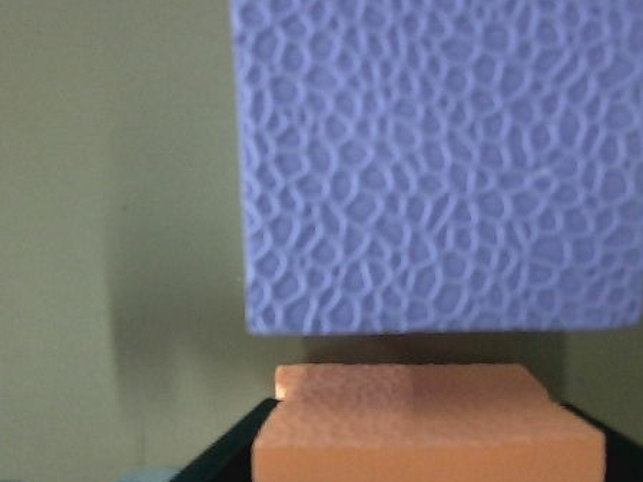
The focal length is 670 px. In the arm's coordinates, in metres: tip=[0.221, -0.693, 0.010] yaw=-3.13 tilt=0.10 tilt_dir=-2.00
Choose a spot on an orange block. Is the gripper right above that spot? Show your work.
Orange block: pixel (407, 478)
Going straight down, the gripper lands at: (415, 410)
Offset right in the picture ≈ -0.005 m
Offset up in the picture ≈ 0.007 m (measured parallel to the ground, though from here the point appears below the landing spot)
Picture right, in the arm's axes = (cos(yaw), sin(yaw)) = (cos(-3.13), sin(-3.13)) = (-1.000, -0.012)
Picture up, in the arm's axes = (-sin(yaw), cos(yaw)) = (0.012, -1.000)
Move = offset right · picture right + offset up · picture up = -0.005 · (-1.000, -0.012) + 0.007 · (0.012, -1.000) = (0.005, -0.007) m
Target = tip + move = (0.221, -0.693) + (0.005, -0.007) = (0.226, -0.700) m
Distance to move = √(0.005² + (-0.007)²) = 0.009 m
Lined up (within 0.02 m)? 0.009 < 0.02, so yes
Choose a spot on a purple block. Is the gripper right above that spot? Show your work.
Purple block: pixel (446, 67)
Going straight down, the gripper lands at: (415, 410)
Offset right in the picture ≈ 0.000 m
Offset up in the picture ≈ 0.071 m
Picture right, in the arm's axes = (cos(yaw), sin(yaw)) = (cos(-3.13), sin(-3.13)) = (-1.000, -0.012)
Picture up, in the arm's axes = (-sin(yaw), cos(yaw)) = (0.012, -1.000)
Move = offset right · picture right + offset up · picture up = 0.000 · (-1.000, -0.012) + 0.071 · (0.012, -1.000) = (0.001, -0.071) m
Target = tip + move = (0.221, -0.693) + (0.001, -0.071) = (0.222, -0.764) m
Distance to move = √(0.001² + (-0.071)²) = 0.071 m
Lined up (within 0.02 m)? 0.071 ≥ 0.02, so no
